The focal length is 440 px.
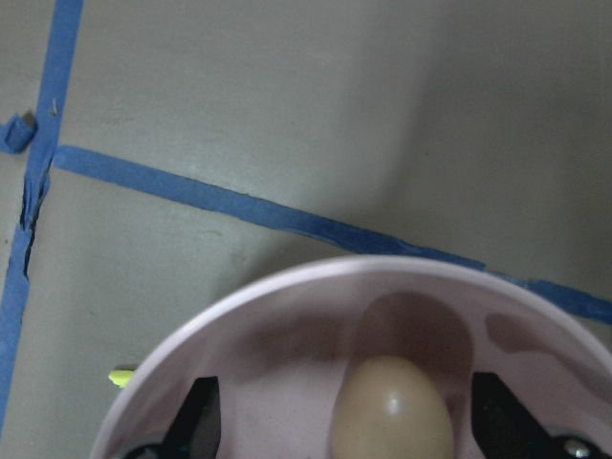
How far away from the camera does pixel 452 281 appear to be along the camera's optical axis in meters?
0.146

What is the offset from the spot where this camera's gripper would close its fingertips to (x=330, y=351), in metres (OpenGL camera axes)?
(-0.004, 0.011, -0.012)

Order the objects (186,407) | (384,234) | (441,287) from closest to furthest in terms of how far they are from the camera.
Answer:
(186,407) → (441,287) → (384,234)

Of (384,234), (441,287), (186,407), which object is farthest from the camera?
(384,234)

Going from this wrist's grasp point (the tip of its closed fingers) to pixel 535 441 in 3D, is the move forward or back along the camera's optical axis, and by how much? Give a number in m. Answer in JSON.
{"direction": "back", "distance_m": 0.050}

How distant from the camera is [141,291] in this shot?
17.5 centimetres

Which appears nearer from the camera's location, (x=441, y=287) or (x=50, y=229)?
(x=441, y=287)

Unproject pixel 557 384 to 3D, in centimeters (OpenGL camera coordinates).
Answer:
(7.7, -4.9, -13.8)

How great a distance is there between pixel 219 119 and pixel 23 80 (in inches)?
2.91

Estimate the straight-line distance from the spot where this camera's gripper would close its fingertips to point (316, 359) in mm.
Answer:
17

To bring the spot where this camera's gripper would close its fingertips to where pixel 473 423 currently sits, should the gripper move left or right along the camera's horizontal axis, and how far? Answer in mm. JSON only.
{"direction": "right", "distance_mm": 43}

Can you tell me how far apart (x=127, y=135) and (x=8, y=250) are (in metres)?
0.067

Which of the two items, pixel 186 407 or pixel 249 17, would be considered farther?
pixel 249 17

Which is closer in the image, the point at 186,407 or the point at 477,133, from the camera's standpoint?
the point at 186,407

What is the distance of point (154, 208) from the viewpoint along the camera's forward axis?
0.171 m

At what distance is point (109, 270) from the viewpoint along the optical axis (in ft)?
0.572

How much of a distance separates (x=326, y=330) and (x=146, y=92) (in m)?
0.112

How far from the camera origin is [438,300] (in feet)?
0.509

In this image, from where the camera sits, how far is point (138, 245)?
173mm

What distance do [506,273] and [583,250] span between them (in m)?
0.031

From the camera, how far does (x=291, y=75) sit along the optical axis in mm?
163

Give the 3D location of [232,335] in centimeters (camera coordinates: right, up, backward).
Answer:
(-2.8, -3.8, -15.8)

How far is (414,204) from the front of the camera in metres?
0.170

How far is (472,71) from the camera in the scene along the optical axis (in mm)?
163

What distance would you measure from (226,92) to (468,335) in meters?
0.125

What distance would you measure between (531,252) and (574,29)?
84 millimetres

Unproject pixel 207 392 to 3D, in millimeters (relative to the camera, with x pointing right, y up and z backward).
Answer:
(-31, -50, -136)
